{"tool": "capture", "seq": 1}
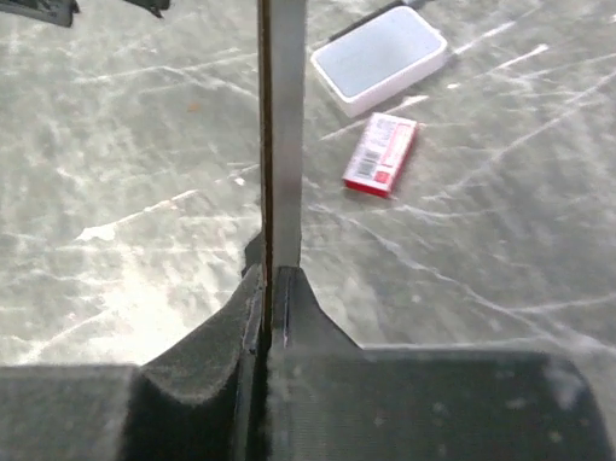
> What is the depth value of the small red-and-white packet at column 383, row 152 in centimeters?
41.7
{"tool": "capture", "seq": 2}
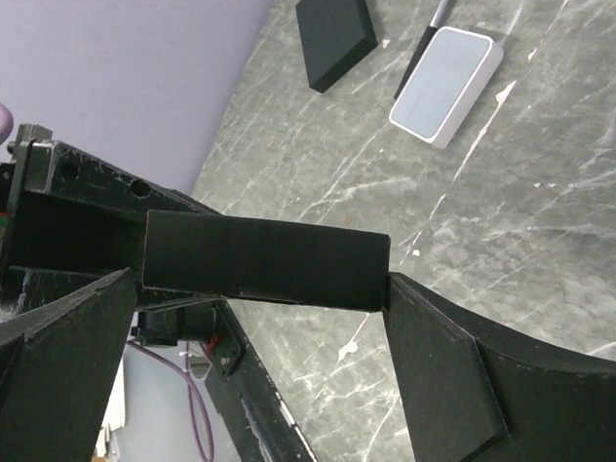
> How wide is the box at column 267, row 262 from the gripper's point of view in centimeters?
2.6
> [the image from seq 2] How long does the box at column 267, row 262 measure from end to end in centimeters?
8.0
